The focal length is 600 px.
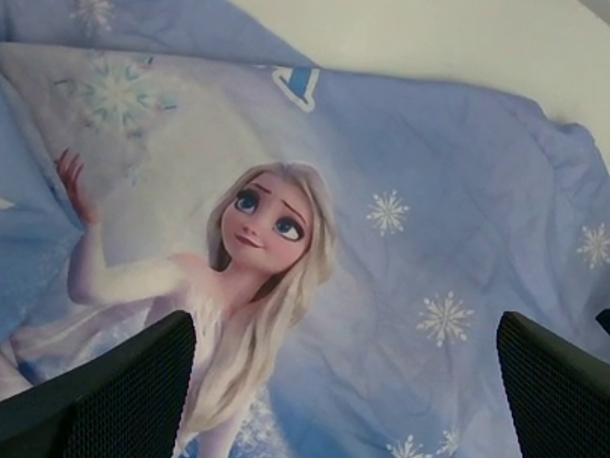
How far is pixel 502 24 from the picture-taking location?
48.3 centimetres

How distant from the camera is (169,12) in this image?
16.26 inches

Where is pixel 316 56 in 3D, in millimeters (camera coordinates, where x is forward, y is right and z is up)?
(441, 9, 126)

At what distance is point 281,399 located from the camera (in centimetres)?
42.3

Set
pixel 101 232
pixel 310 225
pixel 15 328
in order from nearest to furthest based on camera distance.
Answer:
pixel 15 328
pixel 101 232
pixel 310 225

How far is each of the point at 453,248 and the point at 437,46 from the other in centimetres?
16.1

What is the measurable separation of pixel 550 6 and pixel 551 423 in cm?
48.1

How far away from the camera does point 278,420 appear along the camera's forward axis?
0.423 m

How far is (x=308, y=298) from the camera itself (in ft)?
1.402

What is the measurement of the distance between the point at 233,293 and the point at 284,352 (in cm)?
5.6

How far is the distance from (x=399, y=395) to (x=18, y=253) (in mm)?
276

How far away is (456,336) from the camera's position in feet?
1.499

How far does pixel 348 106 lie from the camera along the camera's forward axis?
1.454ft

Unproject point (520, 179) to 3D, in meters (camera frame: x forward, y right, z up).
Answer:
(0.476, 0.177, 0.041)

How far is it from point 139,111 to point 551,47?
342 millimetres

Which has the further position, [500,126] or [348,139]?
[500,126]

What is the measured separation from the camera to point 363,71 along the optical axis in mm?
451

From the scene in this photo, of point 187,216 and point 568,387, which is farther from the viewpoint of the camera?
point 187,216

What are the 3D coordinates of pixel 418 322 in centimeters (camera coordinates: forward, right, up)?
(44.8, 8.8, -7.2)

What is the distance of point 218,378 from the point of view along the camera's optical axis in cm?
41.4

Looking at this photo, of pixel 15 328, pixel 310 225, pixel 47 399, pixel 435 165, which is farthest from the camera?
pixel 435 165

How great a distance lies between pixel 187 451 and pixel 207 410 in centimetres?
3.0
